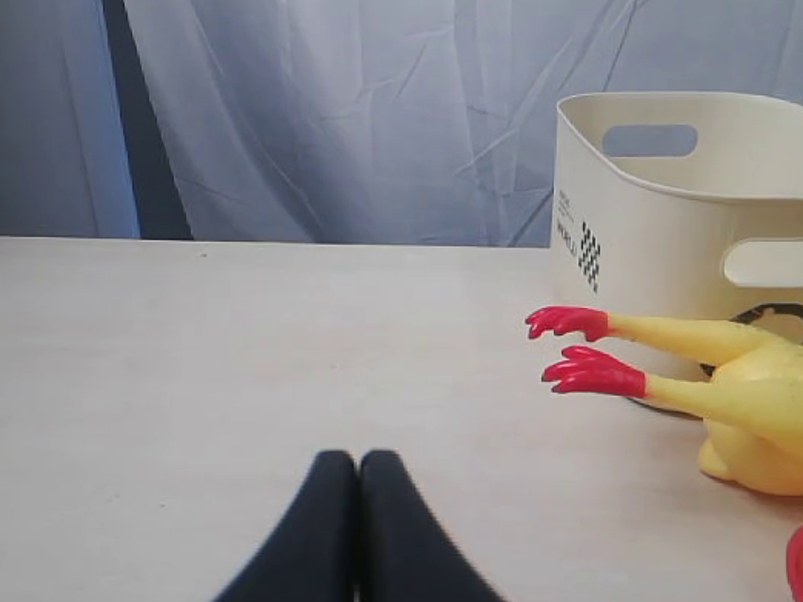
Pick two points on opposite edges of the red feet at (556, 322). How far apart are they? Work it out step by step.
True size ≈ 4.1 cm
Edge pixels: (526, 321), (608, 325)
Size in the image = √((608 − 526)² + (325 − 321)²) = 82 px
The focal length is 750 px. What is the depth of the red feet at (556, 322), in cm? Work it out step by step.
Distance = focal length × true size / size in the image = 750 × 4.1 / 82 = 37.5 cm
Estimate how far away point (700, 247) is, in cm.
40.7
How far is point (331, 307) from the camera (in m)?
0.592
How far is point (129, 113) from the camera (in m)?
0.984
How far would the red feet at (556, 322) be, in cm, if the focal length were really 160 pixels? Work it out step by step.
Distance = focal length × true size / size in the image = 160 × 4.1 / 82 = 8.0 cm
